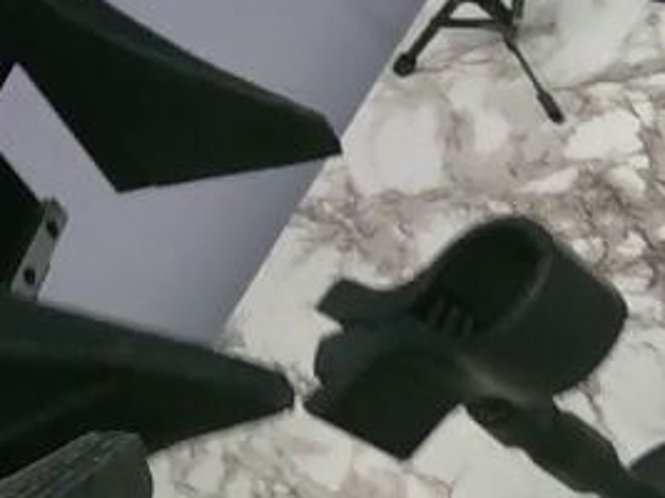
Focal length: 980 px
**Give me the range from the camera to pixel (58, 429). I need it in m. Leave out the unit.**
0.228

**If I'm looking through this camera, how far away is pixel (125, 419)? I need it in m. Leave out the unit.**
0.230

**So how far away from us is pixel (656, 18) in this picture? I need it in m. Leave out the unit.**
0.645

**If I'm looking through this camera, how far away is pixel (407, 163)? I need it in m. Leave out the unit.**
0.749

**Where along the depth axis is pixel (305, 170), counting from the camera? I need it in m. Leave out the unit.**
0.864

